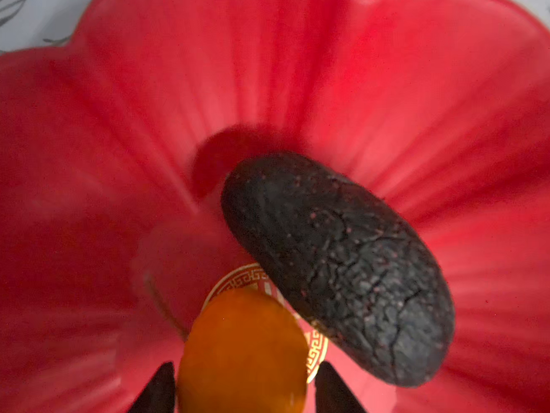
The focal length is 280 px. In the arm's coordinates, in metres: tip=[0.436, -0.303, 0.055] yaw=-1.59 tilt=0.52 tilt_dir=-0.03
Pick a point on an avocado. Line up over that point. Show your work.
Avocado: pixel (348, 261)
Where the gripper would land: (241, 380)
Error right in the image ≈ 0.031 m
Error up in the image ≈ 0.038 m
Image right, in the arm's axes = (cos(yaw), sin(yaw)) = (cos(-1.59), sin(-1.59)) = (-0.019, -1.000)
Image up, in the arm's axes = (-sin(yaw), cos(yaw)) = (1.000, -0.019)
Move = error right × image right + error up × image up = 0.031 × (-0.019, -1.000) + 0.038 × (1.000, -0.019) = (0.037, -0.032) m
Target = tip + move = (0.436, -0.303) + (0.037, -0.032) = (0.473, -0.335) m
Length of the move = √(0.037² + (-0.032)²) = 0.049 m
Lined up before the move (within 0.02 m)? 0.049 ≥ 0.02, so no
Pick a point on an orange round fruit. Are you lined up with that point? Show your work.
Orange round fruit: pixel (241, 380)
Where the gripper would land: (241, 380)
Error right in the image ≈ 0.000 m
Error up in the image ≈ 0.005 m
Image right, in the arm's axes = (cos(yaw), sin(yaw)) = (cos(-1.59), sin(-1.59)) = (-0.019, -1.000)
Image up, in the arm's axes = (-sin(yaw), cos(yaw)) = (1.000, -0.019)
Move = error right × image right + error up × image up = 0.000 × (-0.019, -1.000) + 0.005 × (1.000, -0.019) = (0.005, 0.000) m
Target = tip + move = (0.436, -0.303) + (0.005, 0.000) = (0.441, -0.303) m
Length of the move = √(0.005² + 0.000²) = 0.005 m
Lined up (within 0.02 m)? 0.005 < 0.02, so yes
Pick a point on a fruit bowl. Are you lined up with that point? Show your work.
Fruit bowl: pixel (57, 169)
Where the gripper would land: (241, 380)
Error right in the image ≈ -0.063 m
Error up in the image ≈ 0.067 m
Image right, in the arm's axes = (cos(yaw), sin(yaw)) = (cos(-1.59), sin(-1.59)) = (-0.019, -1.000)
Image up, in the arm's axes = (-sin(yaw), cos(yaw)) = (1.000, -0.019)
Move = error right × image right + error up × image up = -0.063 × (-0.019, -1.000) + 0.067 × (1.000, -0.019) = (0.068, 0.062) m
Target = tip + move = (0.436, -0.303) + (0.068, 0.062) = (0.504, -0.241) m
Length of the move = √(0.068² + 0.062²) = 0.092 m
Lined up (within 0.02 m)? 0.092 ≥ 0.02, so no
